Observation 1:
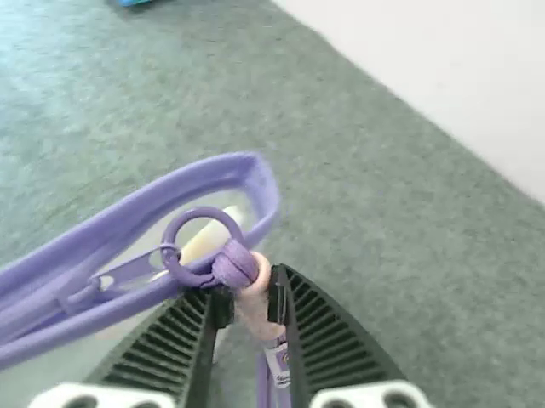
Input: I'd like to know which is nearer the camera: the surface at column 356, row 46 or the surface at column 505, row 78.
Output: The surface at column 505, row 78
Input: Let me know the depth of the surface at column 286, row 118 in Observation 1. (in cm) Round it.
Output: 40 centimetres
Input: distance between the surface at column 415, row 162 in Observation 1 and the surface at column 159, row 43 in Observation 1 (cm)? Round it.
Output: 30 centimetres
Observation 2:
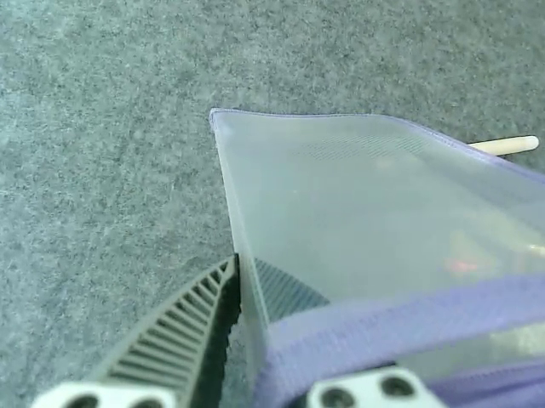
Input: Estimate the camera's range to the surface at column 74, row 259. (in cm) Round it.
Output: 23 centimetres
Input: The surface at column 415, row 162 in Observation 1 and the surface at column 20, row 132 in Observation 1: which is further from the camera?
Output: The surface at column 415, row 162 in Observation 1
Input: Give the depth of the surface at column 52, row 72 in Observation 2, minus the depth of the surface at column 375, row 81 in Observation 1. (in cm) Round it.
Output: -20 centimetres
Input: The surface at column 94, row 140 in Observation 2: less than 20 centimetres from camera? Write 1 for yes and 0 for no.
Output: 0
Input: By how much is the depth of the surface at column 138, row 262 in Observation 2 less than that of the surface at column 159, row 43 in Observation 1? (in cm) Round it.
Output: 17 centimetres
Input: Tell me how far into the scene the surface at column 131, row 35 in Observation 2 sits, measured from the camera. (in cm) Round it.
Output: 25 centimetres
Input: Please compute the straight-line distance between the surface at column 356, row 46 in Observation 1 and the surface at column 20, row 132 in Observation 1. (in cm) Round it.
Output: 36 centimetres
